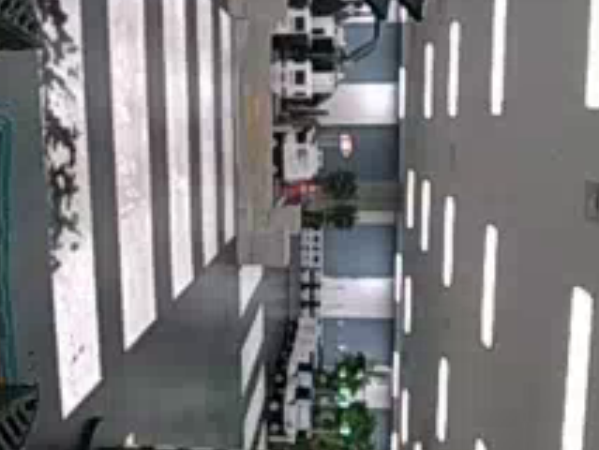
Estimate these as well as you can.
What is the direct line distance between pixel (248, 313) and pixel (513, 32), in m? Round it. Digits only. 4.22
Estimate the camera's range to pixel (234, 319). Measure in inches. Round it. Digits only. 256
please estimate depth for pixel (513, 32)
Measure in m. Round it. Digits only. 5.66
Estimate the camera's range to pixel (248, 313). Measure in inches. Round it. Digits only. 292
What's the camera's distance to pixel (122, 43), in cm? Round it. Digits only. 305
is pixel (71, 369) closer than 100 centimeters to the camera no
